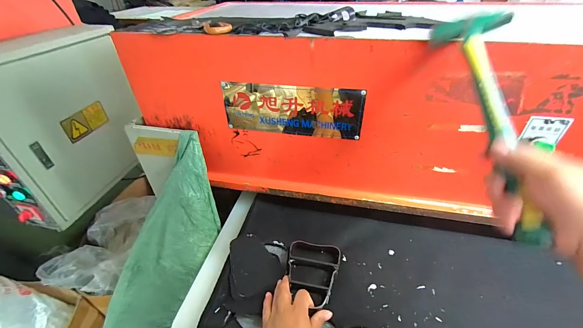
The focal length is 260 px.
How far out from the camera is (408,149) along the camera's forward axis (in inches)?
20.22

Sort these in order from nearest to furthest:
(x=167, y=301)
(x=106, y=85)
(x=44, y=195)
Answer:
(x=167, y=301), (x=44, y=195), (x=106, y=85)

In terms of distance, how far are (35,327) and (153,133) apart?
2.530 ft

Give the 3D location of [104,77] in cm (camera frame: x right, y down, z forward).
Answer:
(-65.7, -30.4, 91.2)

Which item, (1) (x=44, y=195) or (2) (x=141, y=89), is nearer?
(2) (x=141, y=89)

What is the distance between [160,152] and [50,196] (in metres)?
0.455

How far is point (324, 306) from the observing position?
18.06 inches

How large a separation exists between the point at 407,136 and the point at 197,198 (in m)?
0.451

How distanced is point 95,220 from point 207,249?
880 mm

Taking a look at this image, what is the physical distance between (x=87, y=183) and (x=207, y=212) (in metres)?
0.578

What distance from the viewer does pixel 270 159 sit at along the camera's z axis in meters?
0.598

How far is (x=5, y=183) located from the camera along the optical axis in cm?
69.8

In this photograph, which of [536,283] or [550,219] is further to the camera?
[536,283]

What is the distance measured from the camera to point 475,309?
463 mm

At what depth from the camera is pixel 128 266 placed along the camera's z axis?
0.613m

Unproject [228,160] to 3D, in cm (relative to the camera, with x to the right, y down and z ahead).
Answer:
(-14.9, -0.9, 61.9)

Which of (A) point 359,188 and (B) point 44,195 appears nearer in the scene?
(A) point 359,188

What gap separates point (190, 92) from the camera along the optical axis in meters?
0.532

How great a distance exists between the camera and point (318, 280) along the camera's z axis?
48.8cm

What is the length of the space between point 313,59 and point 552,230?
380mm

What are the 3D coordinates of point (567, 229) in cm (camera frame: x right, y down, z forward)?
(26.2, 6.2, 24.7)

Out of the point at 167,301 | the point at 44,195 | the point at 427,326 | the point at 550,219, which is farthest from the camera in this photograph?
the point at 44,195

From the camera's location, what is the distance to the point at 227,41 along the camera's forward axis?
0.456m
